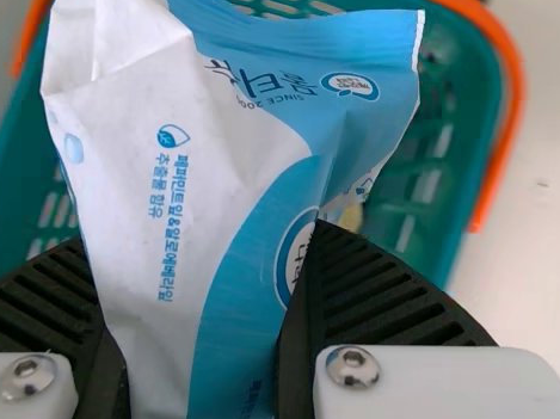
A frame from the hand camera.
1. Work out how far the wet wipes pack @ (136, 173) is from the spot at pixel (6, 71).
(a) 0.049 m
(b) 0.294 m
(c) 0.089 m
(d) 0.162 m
b
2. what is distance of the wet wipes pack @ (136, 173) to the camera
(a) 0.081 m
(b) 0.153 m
a
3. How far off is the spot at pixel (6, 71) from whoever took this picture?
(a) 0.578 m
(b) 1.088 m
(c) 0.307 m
c
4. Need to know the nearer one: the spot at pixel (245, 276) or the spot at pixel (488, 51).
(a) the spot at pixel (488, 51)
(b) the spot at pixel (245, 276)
b
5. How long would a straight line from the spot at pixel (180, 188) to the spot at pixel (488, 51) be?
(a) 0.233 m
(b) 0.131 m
a
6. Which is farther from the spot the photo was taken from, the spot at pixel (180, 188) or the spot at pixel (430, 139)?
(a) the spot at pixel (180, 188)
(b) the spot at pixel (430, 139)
b
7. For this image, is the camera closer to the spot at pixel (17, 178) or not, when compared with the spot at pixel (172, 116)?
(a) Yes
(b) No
b
